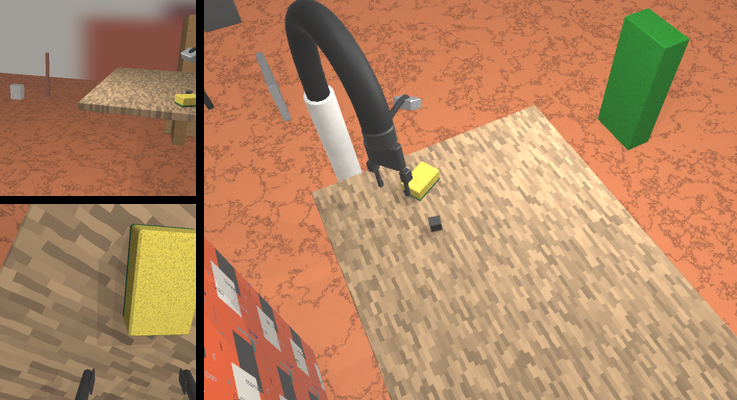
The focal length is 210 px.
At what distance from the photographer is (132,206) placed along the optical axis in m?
0.17

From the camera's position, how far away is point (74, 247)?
0.18 m

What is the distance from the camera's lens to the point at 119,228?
176 mm

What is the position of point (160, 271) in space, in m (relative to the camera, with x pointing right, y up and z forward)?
(0.046, 0.023, 0.155)

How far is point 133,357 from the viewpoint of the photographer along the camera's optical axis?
0.771ft

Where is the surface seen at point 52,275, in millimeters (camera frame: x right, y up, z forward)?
(-37, 22, 191)

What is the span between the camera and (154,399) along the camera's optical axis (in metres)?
0.27

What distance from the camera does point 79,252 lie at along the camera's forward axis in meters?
0.18

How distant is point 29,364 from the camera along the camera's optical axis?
0.23 meters

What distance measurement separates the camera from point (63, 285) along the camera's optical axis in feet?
0.64

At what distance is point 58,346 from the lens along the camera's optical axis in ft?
0.73

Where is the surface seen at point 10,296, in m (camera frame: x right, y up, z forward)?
(-0.073, 0.004, 0.198)
